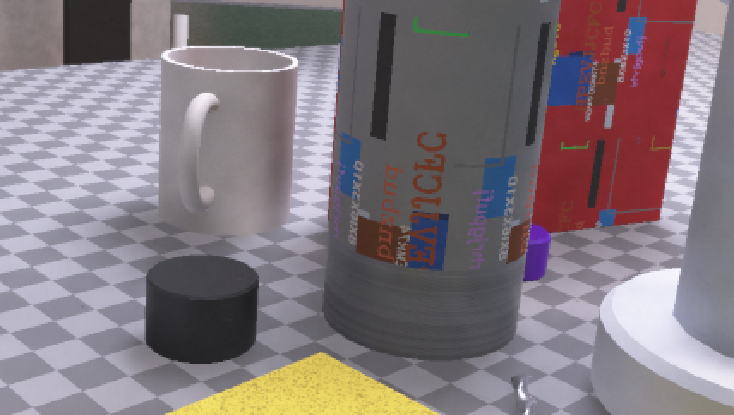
Prompt: Given the mug at (230,139) and the spot at pixel (306,175), return the one farther from the camera.
Response: spot at pixel (306,175)

Prompt: Which is closest to the camera between the spot at pixel (285,203) and the spot at pixel (465,42)?
Response: spot at pixel (465,42)

Prompt: Which has more distance from the camera: the spot at pixel (240,132) or the spot at pixel (360,167)?
Response: spot at pixel (240,132)

